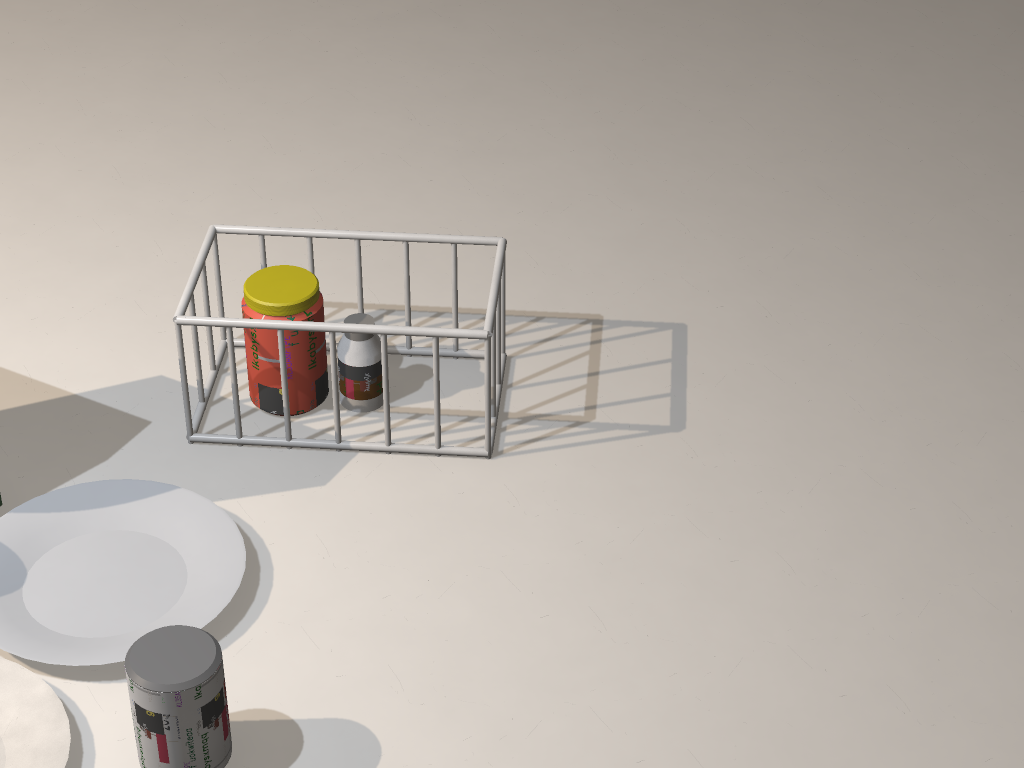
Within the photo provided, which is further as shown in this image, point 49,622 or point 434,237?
point 434,237

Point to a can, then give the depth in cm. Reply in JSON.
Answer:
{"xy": [179, 699], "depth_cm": 151.1}

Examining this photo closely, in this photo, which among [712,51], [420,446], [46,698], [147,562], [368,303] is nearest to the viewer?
[46,698]

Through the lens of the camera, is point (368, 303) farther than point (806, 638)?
Yes

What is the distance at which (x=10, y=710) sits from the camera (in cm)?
162.3

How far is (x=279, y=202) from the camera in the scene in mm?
2309

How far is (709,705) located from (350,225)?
2.754 ft

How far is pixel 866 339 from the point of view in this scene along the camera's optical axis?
2.08m

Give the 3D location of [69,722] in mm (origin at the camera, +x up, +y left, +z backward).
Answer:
(-275, 360, -1626)

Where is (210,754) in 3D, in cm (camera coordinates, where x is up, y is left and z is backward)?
(-28.9, 23.5, -155.7)

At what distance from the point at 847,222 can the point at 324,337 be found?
26.26 inches

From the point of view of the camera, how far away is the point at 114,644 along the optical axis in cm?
168.7

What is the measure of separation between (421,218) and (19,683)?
0.83 metres

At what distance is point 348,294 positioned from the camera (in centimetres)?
215.0

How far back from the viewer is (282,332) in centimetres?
184.8

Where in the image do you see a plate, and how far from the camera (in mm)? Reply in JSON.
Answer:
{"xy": [112, 568], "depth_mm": 1776}

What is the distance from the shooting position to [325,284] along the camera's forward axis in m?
2.17

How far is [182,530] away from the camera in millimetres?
1811

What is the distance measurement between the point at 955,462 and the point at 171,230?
0.91 m
